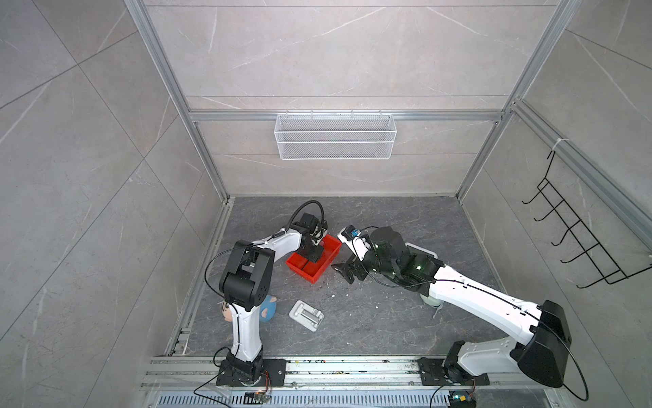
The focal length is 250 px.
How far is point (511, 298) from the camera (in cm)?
45.8
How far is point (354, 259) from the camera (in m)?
0.651
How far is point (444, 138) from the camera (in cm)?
103.5
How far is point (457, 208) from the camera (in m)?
1.207
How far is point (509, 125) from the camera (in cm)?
95.3
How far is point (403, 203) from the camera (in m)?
1.209
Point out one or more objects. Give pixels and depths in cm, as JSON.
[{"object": "white wire mesh basket", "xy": [293, 138], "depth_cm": 90.7}, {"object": "black wire hook rack", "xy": [592, 247], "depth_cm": 63.7}]
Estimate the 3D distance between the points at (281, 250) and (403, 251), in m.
0.303
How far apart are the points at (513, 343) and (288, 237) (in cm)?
55.5
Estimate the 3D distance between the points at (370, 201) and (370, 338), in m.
0.626
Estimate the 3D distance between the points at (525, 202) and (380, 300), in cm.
59.7
